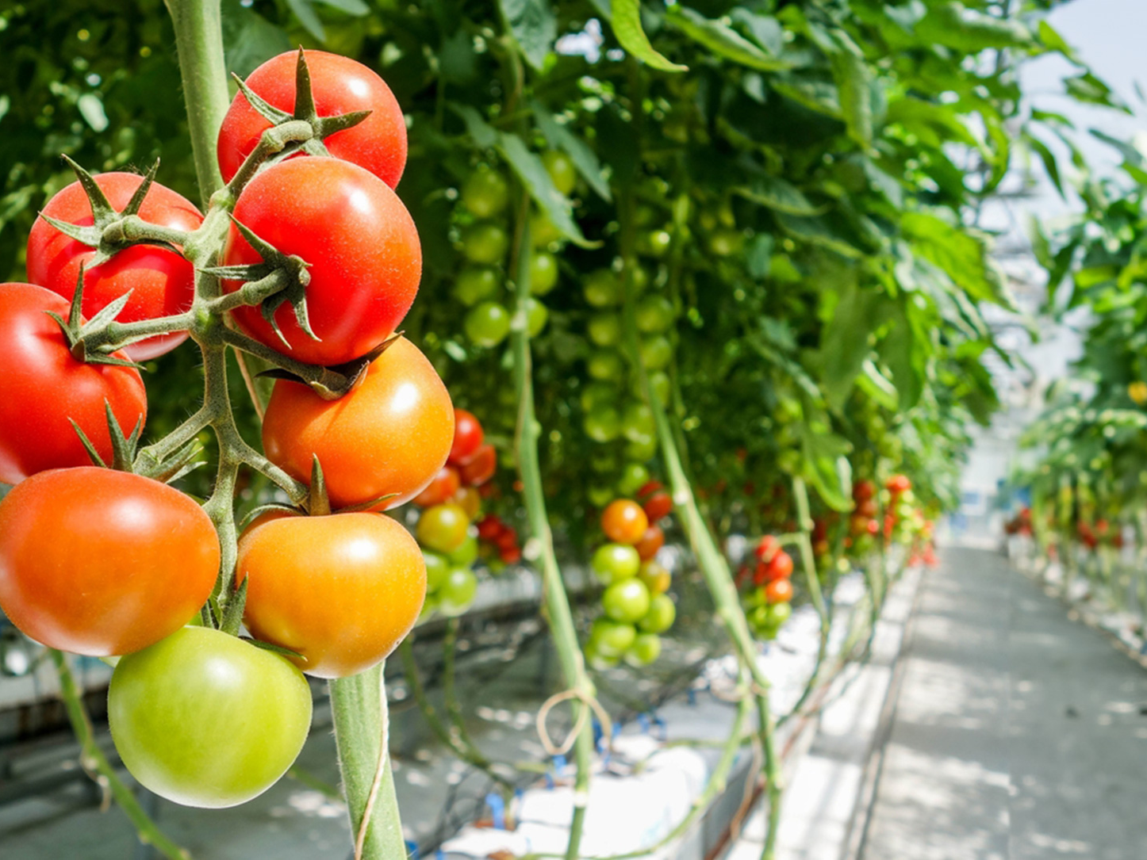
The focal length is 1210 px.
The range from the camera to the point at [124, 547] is 31.9 cm.
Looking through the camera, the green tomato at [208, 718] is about 34.0 cm away.
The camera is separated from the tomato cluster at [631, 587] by 158.0 cm.
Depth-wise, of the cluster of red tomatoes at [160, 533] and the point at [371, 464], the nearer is the cluster of red tomatoes at [160, 533].
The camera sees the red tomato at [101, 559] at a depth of 32.2 cm.
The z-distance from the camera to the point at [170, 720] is 33.9 cm.
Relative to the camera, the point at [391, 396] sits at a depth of 39.0 cm.
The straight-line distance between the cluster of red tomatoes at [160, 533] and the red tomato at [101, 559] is 1.6 cm.
